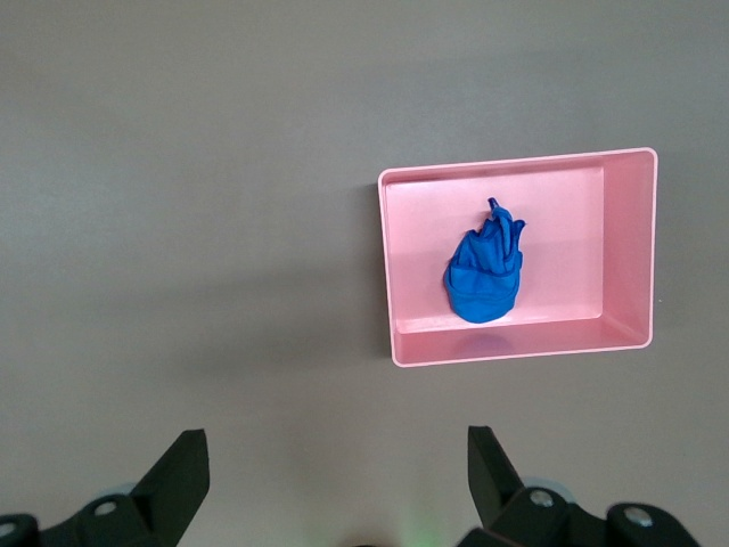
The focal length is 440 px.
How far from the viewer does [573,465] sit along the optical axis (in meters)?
0.676

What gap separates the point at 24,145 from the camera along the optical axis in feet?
1.959

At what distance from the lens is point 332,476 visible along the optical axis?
68.5 cm

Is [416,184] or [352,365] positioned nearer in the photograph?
[416,184]

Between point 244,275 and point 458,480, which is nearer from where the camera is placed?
point 244,275

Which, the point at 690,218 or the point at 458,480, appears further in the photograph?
the point at 458,480

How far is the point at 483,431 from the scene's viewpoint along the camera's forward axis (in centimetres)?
14.3

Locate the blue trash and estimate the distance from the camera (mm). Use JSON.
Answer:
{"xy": [483, 274], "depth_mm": 598}

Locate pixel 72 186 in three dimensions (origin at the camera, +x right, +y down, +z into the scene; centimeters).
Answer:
(-41.0, -12.4, 60.7)

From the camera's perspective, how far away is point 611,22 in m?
0.558

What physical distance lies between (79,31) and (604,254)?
2.508 feet

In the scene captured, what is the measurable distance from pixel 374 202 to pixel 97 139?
38.6 centimetres

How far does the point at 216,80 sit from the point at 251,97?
5.0 centimetres

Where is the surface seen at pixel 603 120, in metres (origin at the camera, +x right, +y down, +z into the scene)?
(0.313, -0.206, 0.581)

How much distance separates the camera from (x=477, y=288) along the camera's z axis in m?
0.606

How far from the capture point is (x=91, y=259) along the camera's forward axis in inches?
24.62

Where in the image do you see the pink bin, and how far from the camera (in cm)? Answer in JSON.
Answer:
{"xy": [632, 256], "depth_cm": 54.9}

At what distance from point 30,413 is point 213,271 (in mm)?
373

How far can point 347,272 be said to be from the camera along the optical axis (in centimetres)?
62.4
